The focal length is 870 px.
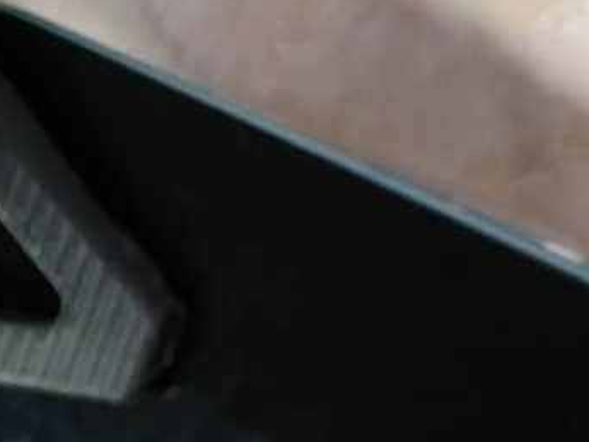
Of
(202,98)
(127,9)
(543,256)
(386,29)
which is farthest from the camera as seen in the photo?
(127,9)

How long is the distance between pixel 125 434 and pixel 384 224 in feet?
0.16

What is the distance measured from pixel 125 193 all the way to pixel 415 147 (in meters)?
0.05

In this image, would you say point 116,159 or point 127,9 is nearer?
point 116,159

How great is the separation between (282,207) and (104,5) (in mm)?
166

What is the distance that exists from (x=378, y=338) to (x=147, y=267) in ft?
0.11

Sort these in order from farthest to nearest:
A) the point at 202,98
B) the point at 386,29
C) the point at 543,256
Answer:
the point at 386,29
the point at 202,98
the point at 543,256

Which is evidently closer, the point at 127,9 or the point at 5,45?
the point at 5,45

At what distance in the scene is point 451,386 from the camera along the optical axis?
10.2 centimetres

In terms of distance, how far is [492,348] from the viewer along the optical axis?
0.10 meters

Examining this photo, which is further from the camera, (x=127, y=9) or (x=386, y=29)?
(x=127, y=9)

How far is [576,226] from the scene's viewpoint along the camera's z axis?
12.3 cm

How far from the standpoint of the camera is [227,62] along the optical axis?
0.20 metres

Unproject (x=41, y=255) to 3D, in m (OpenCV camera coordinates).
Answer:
(-0.035, 0.005, 0.120)

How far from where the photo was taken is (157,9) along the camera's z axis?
23.1cm

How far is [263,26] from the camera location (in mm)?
192

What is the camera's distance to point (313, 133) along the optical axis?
0.17m

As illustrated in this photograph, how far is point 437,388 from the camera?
0.337ft

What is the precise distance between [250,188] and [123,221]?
2.1 centimetres

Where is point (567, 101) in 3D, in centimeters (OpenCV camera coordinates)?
(4.1, -1.8, 12.8)

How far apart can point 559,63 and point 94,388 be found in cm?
8.4

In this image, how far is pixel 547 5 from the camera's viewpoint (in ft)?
0.44

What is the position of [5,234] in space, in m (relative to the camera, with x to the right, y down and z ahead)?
(-0.045, 0.002, 0.133)
